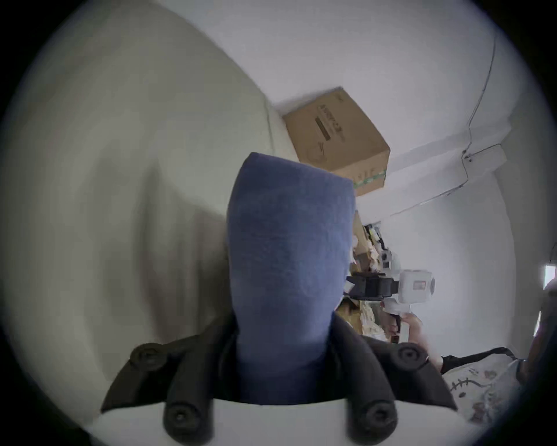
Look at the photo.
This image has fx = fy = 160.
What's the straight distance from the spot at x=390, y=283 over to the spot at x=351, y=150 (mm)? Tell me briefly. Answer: Estimated: 755 mm.
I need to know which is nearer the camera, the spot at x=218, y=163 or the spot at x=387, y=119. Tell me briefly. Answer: Looks like the spot at x=218, y=163.
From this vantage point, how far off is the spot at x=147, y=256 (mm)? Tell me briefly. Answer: The depth is 114 mm.
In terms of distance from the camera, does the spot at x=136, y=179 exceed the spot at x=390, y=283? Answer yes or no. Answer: no
